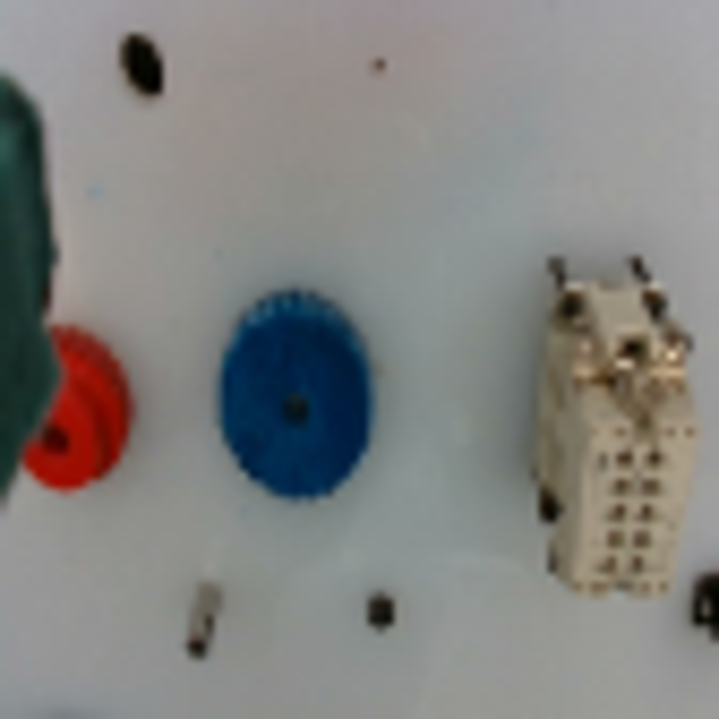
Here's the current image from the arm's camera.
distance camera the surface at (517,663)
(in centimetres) Close to 33.8 centimetres.
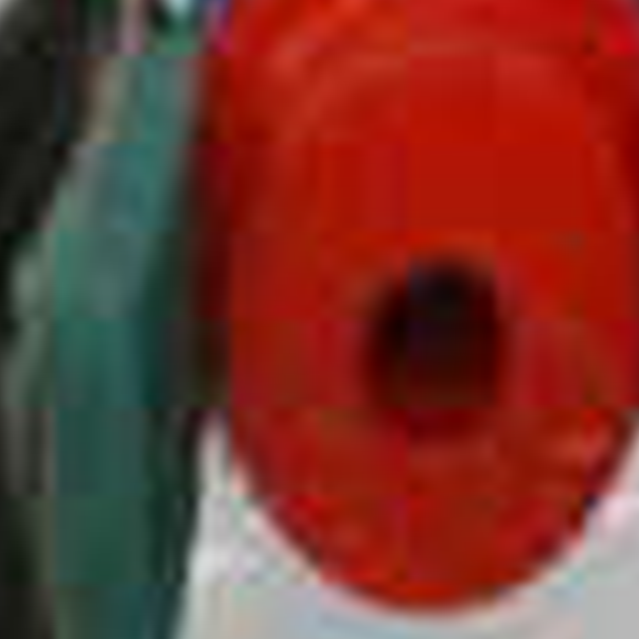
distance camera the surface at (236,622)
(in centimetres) Close to 38.8 centimetres.
